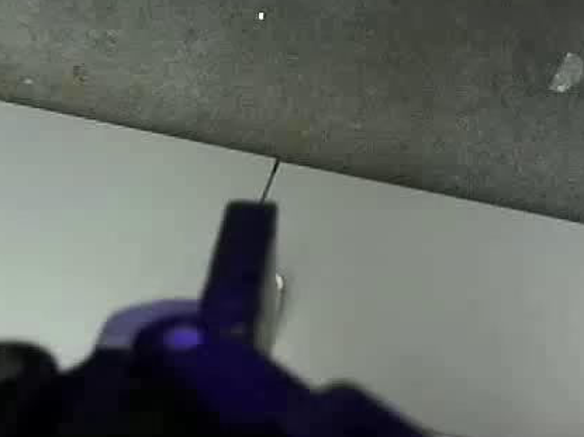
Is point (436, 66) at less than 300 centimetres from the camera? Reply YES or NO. YES.
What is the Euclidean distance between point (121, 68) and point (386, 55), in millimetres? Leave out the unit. 358
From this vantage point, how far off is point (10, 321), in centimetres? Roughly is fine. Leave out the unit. 72
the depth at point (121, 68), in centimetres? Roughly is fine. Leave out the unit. 140
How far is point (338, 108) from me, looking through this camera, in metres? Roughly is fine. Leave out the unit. 1.39
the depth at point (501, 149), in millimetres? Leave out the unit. 1395
